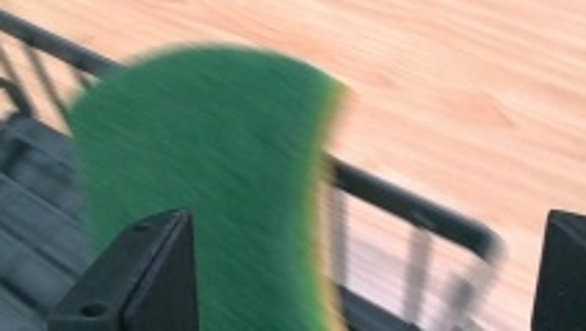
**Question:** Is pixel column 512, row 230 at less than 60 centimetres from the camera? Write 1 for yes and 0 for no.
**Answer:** 1

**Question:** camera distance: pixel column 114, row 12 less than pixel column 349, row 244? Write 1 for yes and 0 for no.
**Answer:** 0

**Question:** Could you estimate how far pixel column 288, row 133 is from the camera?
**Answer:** About 14.0 centimetres.

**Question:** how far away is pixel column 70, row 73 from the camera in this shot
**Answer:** About 37.1 centimetres.

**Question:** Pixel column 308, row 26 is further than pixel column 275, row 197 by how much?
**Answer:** About 24.6 centimetres.

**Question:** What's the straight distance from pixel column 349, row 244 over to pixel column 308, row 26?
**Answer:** About 16.9 centimetres.

